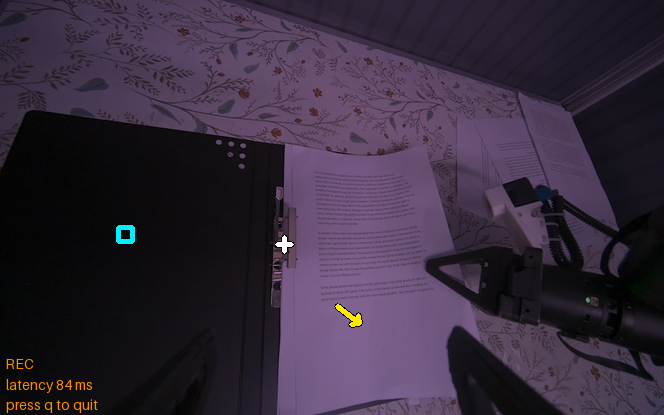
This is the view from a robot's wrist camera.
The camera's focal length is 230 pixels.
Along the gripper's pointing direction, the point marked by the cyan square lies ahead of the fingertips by 147 mm.
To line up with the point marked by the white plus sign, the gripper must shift left.
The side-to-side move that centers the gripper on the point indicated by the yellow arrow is 35 mm to the right.
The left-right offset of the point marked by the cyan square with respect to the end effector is 214 mm to the left.
